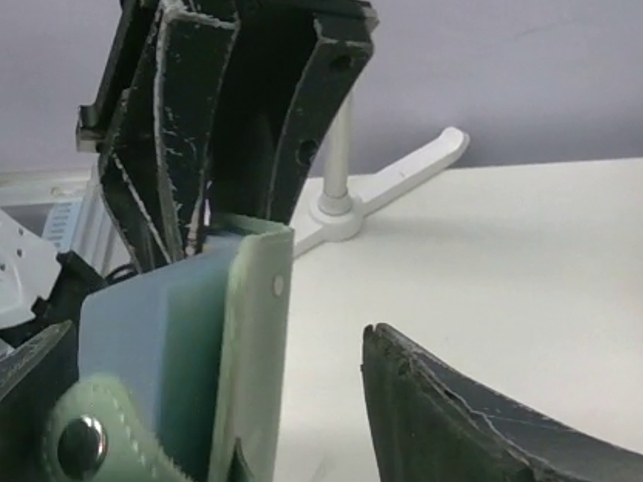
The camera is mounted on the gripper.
From where this photo was taken, how far away is the surface at column 176, row 161?
1. 0.064 metres
2. 0.213 metres
3. 0.117 metres
Answer: 2.
Now find how far the surface at column 176, row 161 is from the surface at column 602, row 309.
1. 0.541 metres
2. 0.252 metres
Answer: 1.
Tell me the distance from the viewpoint to the surface at column 466, row 283.
1. 0.677 metres
2. 0.399 metres
Answer: 1.
Say whether the surface at column 139, row 107 is located less than 0.4 metres from the camera that shot this.
1. Yes
2. No
Answer: 1.
Would you say the surface at column 602, row 309 lies more than 2 metres from where the camera is?
1. Yes
2. No
Answer: 2.
Who's farther from the camera here, the surface at column 571, row 19 or the surface at column 271, row 162?
1. the surface at column 571, row 19
2. the surface at column 271, row 162
Answer: 1.
Depth estimate for the surface at column 475, row 258, please.
1. 0.698 metres
2. 0.449 metres
Answer: 1.
Distance of the surface at column 271, row 162 relative to the surface at column 571, row 19?
1. 0.583 metres
2. 0.312 metres
3. 1.087 metres
Answer: 1.
